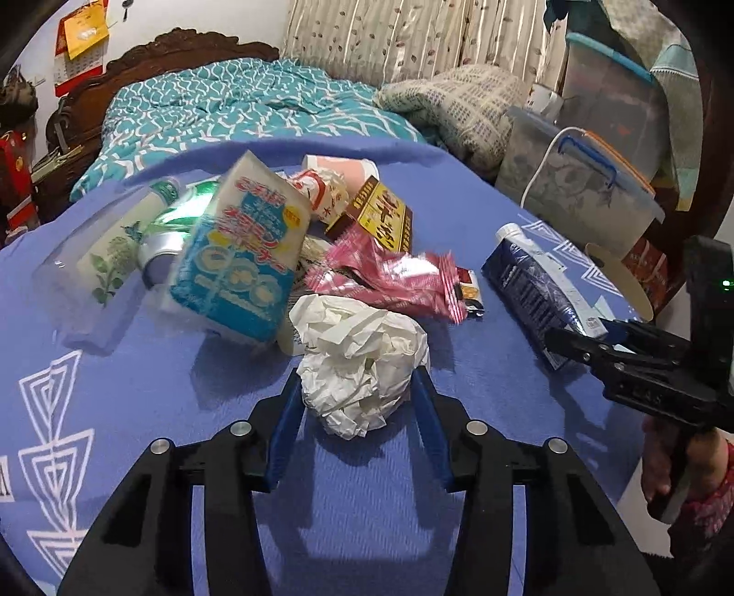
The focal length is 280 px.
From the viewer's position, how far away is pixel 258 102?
86.2 cm

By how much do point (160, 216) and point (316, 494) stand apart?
0.715 feet

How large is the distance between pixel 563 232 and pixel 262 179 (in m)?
0.707

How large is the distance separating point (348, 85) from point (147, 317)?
170.2cm

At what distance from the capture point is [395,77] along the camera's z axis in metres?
1.200

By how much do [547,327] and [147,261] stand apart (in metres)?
0.276

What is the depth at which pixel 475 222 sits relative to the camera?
337 millimetres

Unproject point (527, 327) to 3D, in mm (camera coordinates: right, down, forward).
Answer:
(138, 16, 204)

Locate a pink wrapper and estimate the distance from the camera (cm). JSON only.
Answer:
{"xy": [390, 280], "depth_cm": 14.7}

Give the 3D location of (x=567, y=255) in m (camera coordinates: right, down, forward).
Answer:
(0.311, -0.079, 0.335)

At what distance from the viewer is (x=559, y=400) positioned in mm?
166

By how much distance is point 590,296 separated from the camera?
0.898ft

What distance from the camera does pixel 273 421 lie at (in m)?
0.080

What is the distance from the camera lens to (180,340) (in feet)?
0.501

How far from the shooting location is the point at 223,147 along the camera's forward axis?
35.9 centimetres

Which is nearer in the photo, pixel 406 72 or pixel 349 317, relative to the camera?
pixel 349 317

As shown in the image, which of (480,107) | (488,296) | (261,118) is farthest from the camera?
(261,118)

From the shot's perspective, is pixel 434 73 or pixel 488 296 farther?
pixel 434 73

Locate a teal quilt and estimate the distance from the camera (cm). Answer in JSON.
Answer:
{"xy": [239, 101], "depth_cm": 89.6}

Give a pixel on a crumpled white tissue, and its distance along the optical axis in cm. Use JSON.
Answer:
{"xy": [363, 339], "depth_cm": 11.4}

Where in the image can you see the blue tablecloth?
(115, 413)
